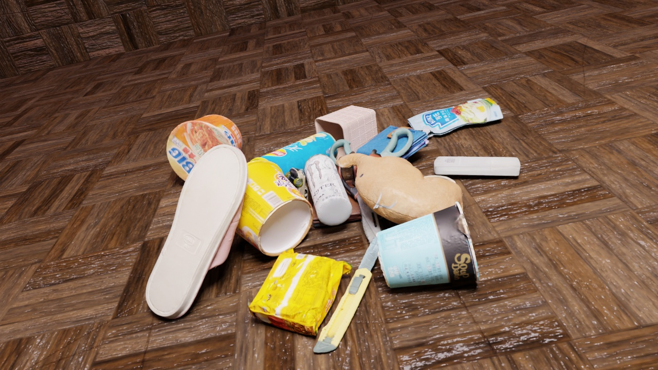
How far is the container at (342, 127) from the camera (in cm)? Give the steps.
Endpoints: (315, 128), (377, 128)
Physical size ~ 13.6 cm
Size in the image = 377 - 315 = 62 px
Focal length ~ 470 px
Distance = focal length * physical size / size in the image = 470 * 13.6 / 62 = 103.1 cm
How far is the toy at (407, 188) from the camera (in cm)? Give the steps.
Endpoints: (344, 155), (462, 206)
Physical size ~ 20.6 cm
Size in the image = sqrt((462 - 344)**2 + (206 - 155)**2) = 129 px
Distance = focal length * physical size / size in the image = 470 * 20.6 / 129 = 75.1 cm
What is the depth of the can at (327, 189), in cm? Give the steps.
Endpoints: (316, 154), (338, 225)
Physical size ~ 12.7 cm
Size in the image = sqrt((338 - 316)**2 + (225 - 154)**2) = 74 px
Distance = focal length * physical size / size in the image = 470 * 12.7 / 74 = 80.7 cm
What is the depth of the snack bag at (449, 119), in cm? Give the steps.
Endpoints: (411, 127), (499, 106)
Physical size ~ 20.1 cm
Size in the image = sqrt((499 - 411)**2 + (127 - 106)**2) = 90 px
Distance = focal length * physical size / size in the image = 470 * 20.1 / 90 = 105.0 cm
